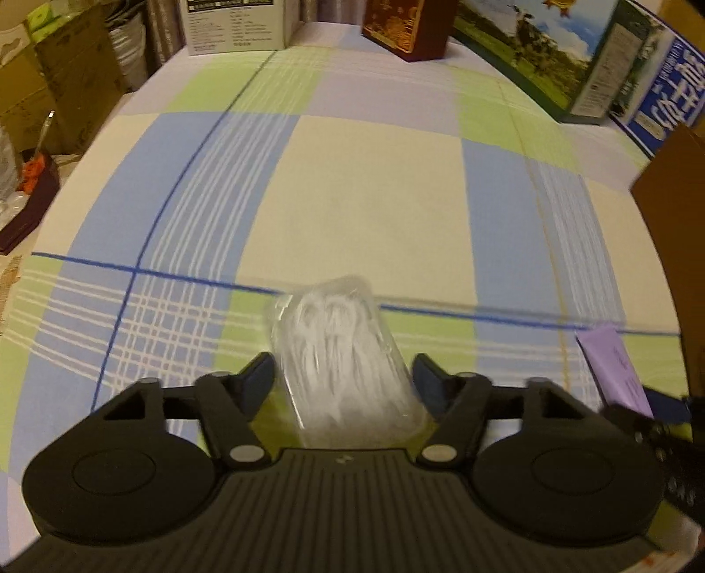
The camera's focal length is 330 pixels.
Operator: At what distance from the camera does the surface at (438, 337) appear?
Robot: 178 mm.
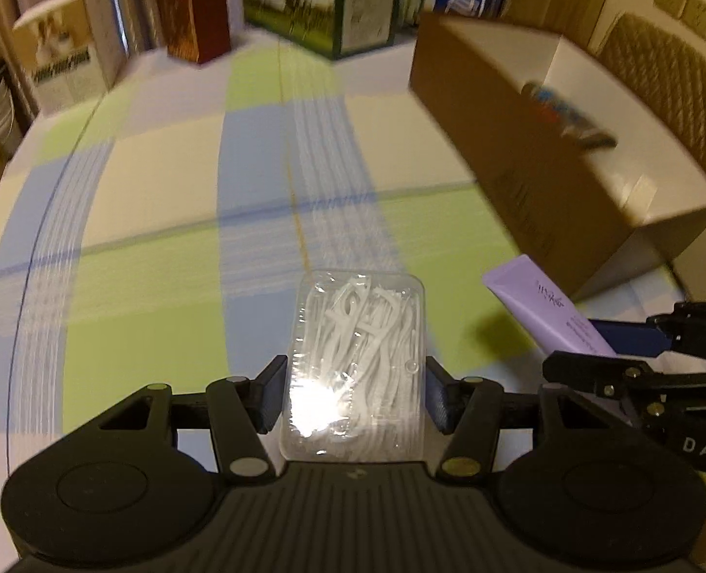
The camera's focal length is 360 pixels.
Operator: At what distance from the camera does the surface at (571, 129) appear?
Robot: 338 mm.
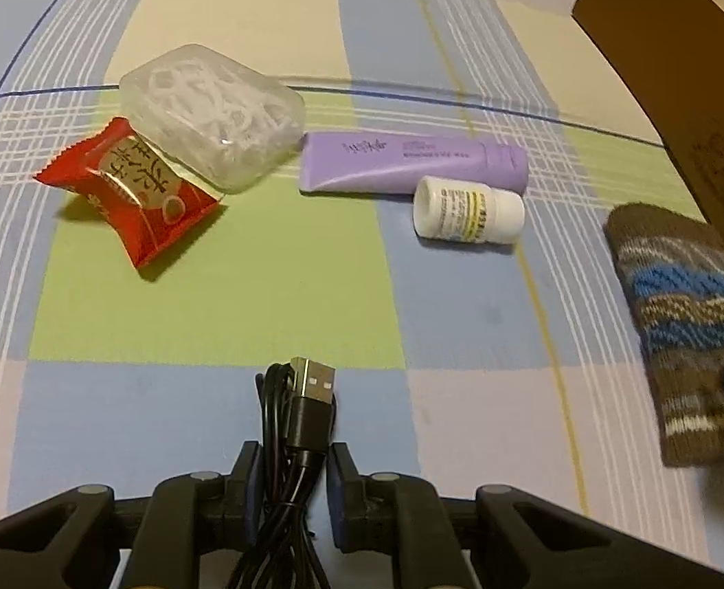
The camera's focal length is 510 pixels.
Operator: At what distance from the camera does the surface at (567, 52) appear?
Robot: 375 mm.
